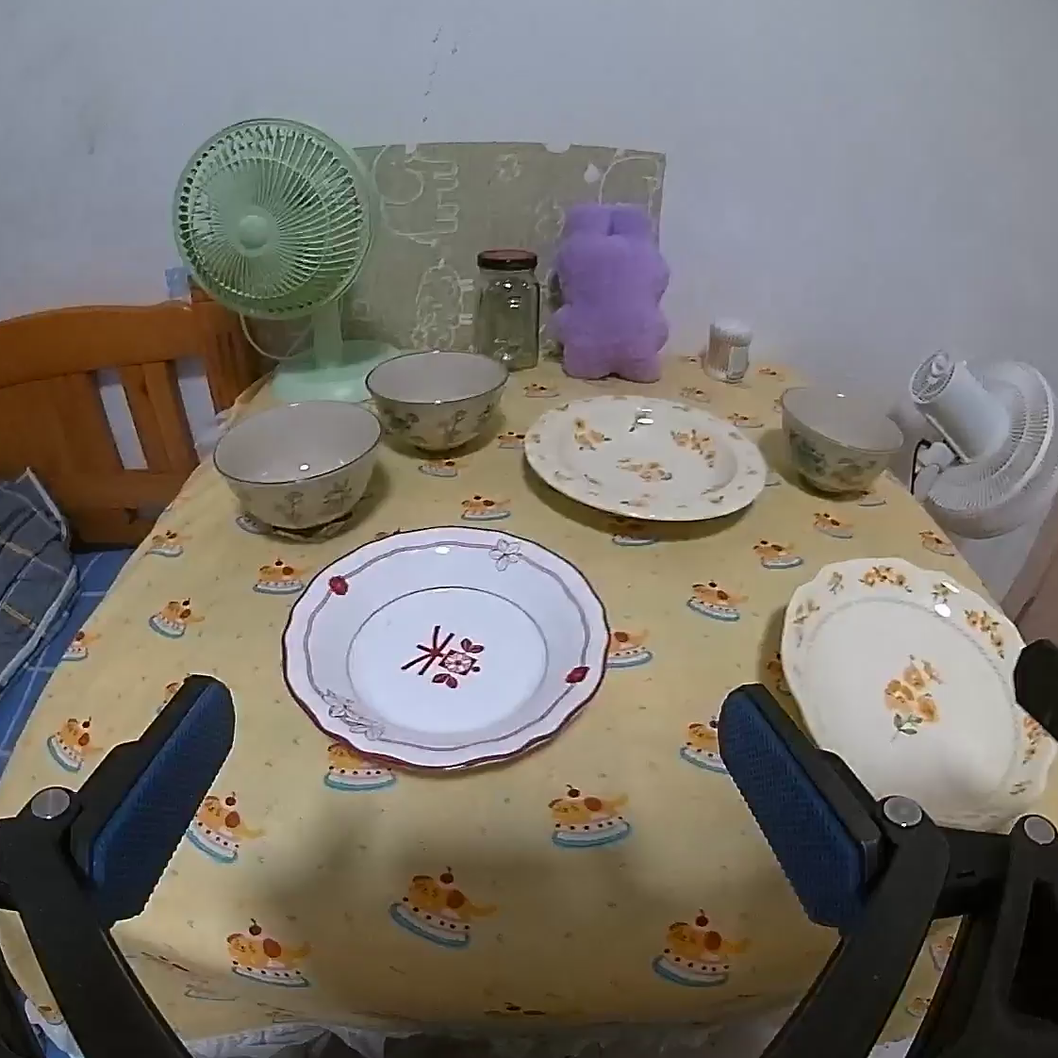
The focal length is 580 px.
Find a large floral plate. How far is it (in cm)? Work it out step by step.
Pixel: (439, 648)
Opposite edges: (283, 647), (605, 647)
Size in the image = 605 - 283 = 322 px
Actual size ≈ 17.4 cm
Distance from the camera = focal length · actual size / size in the image = 580 · 17.4 / 322 = 31.3 cm
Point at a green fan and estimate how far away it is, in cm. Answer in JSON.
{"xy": [272, 201], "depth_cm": 45.7}
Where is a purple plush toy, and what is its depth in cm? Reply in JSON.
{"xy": [607, 324], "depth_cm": 63.4}
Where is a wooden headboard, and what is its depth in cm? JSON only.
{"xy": [15, 380], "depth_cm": 75.8}
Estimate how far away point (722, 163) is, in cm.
60.5
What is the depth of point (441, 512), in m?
0.456
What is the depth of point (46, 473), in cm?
86.7
